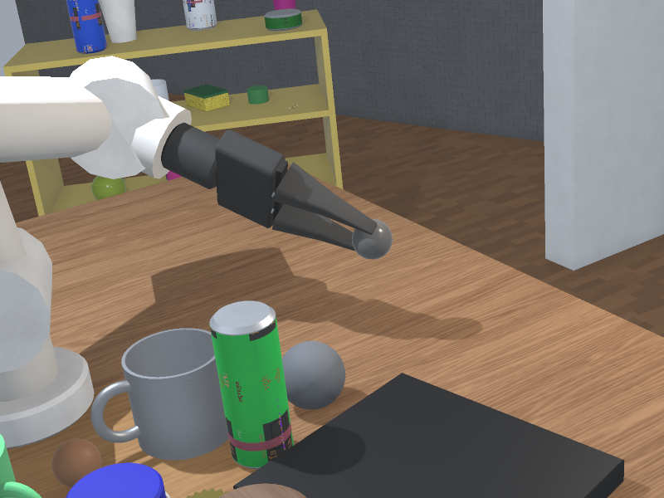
Prompt: The ball at (x=313, y=374) is how far from the camera? Use cm. Roughly is fine. Spell it out.
Response: eighty-four centimetres

Prompt: The can at (x=251, y=382) is how far from the camera? Use cm. Roughly is fine. Spell it out.
Response: seventy-six centimetres

Prompt: The mug at (x=169, y=402) is how far from the camera? Use cm. Roughly is fine. Spell it out.
Response: eighty centimetres

Prompt: The point at (x=73, y=222) is how far from the camera? Use cm. Roughly is fine. Spell it out.
Response: one hundred thirty-eight centimetres

Prompt: The point at (x=481, y=422) is how far from the camera? Use cm. Roughly is fine. Spell it out.
Response: seventy-nine centimetres

Prompt: The point at (x=659, y=157) is how far from the camera? Use cm. Roughly is fine. Spell it out.
Response: two hundred sixty-eight centimetres

Prompt: The mug at (x=169, y=402) to the point at (x=31, y=356), how far? Use cm. Roughly is fine. Spell it out.
Response: fourteen centimetres

Prompt: need distance the point at (x=659, y=157) to the ball at (x=313, y=374)
Use cm. Roughly is fine. Spell it out.
Response: two hundred nine centimetres

